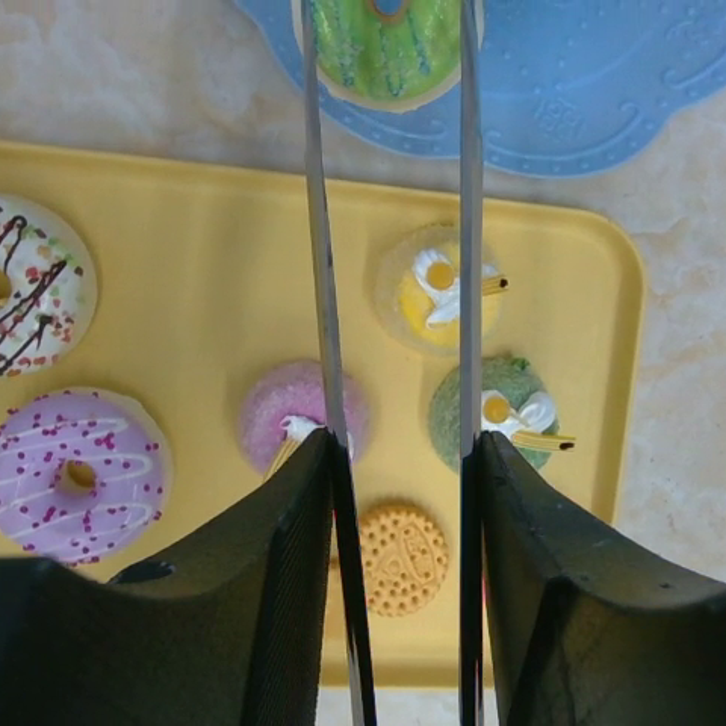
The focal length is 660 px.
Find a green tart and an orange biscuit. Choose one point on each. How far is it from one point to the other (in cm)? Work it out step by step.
Green tart: pixel (505, 413), depth ≈ 25.9 cm
Orange biscuit: pixel (404, 558), depth ≈ 28.5 cm
Offset across the image ≈ 7.7 cm
Depth offset = 28.5 − 25.9 = 2.6 cm
Total distance = √(offset across the image² + depth offset²) = √(7.7² + 2.6²) = 8.1 cm
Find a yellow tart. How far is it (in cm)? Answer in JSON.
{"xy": [437, 288], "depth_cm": 25.4}
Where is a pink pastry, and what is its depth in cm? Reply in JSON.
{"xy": [286, 404], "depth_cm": 25.6}
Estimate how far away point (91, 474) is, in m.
0.256
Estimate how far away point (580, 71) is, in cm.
27.7
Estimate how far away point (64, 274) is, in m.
0.238
